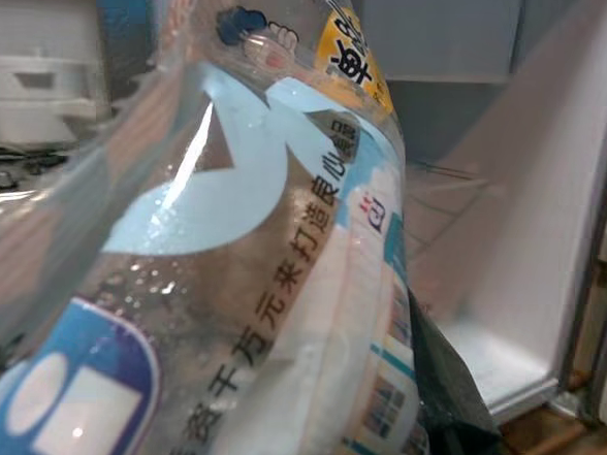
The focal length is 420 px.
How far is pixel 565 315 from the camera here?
424 mm

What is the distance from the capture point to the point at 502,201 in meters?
0.45

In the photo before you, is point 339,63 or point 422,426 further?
point 339,63

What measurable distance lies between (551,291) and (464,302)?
106mm

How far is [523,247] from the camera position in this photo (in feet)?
1.45

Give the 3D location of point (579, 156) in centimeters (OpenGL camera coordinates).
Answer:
(25.3, 6.5, -38.6)

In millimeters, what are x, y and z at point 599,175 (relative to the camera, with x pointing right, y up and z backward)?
(266, 46, -380)

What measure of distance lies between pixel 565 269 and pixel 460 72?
0.713 ft

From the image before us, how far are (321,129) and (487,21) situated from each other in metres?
0.38

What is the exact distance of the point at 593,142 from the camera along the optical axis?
37.6 centimetres

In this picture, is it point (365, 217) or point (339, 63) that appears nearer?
point (365, 217)

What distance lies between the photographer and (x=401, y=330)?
0.06 meters

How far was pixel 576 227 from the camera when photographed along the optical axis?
0.40 metres

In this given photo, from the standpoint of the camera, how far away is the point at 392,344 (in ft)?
0.20

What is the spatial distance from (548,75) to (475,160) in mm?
109

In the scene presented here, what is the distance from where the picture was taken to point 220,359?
54 mm
